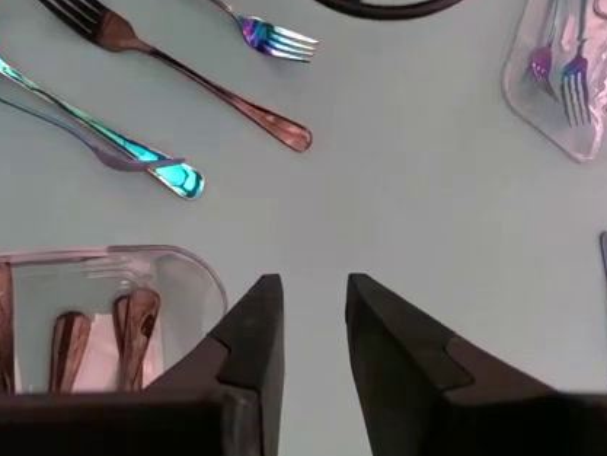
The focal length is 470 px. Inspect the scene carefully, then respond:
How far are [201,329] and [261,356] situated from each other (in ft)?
0.818

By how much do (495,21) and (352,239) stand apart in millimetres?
267

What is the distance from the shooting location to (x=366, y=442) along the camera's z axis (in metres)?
0.364

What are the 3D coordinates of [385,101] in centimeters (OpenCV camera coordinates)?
(6.6, -10.3, 39.1)

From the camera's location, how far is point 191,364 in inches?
2.59

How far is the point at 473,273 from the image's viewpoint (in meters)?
0.427

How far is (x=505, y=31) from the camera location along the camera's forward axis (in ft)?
1.528

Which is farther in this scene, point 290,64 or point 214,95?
point 290,64

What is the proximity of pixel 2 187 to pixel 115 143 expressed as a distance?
0.226ft

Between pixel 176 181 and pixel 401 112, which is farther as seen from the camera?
pixel 401 112

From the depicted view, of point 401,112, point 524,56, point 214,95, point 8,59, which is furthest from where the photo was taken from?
point 524,56

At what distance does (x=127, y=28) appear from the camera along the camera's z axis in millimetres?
293

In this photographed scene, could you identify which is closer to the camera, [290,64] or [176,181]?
[176,181]

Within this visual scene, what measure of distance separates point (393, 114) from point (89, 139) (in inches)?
9.36

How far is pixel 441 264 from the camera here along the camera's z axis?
409 millimetres

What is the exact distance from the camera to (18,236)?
25.9 cm

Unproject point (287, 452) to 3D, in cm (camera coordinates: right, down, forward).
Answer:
(-1.2, 15.8, 33.2)

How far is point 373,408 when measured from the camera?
0.088 meters

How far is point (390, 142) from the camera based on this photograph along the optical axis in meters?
0.391

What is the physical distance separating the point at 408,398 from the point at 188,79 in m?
0.288

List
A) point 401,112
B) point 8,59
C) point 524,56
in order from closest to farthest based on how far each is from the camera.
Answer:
point 8,59
point 401,112
point 524,56

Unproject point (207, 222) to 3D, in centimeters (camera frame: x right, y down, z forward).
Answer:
(-6.5, -0.4, 31.4)

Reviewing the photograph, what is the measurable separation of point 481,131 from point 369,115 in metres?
0.123
